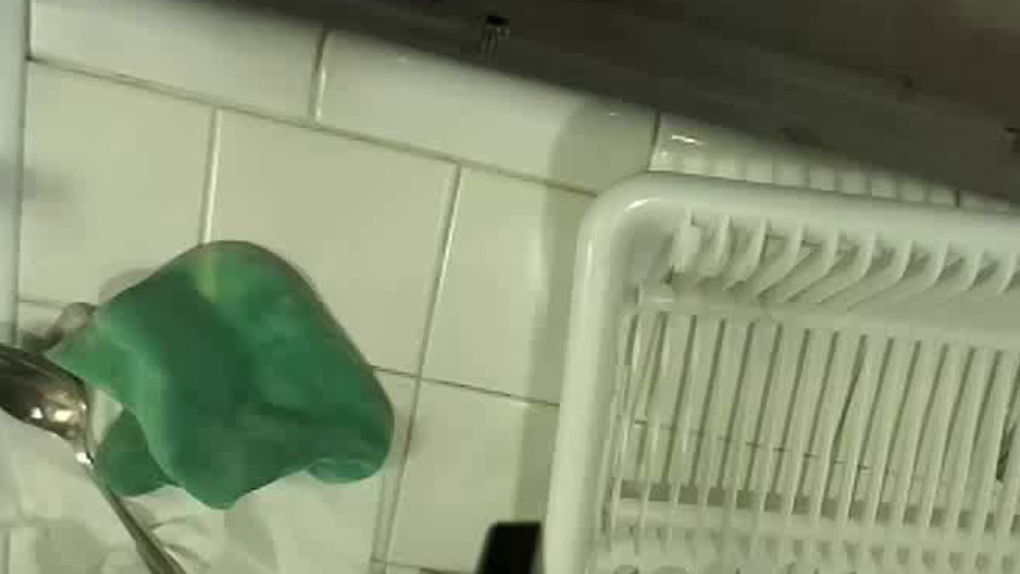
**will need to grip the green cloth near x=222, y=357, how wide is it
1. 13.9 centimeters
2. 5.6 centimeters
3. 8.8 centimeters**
1

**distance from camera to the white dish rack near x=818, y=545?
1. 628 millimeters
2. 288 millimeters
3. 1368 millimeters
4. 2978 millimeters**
1

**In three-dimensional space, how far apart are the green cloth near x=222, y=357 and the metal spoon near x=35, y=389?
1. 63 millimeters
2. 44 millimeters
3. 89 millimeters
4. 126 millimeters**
3

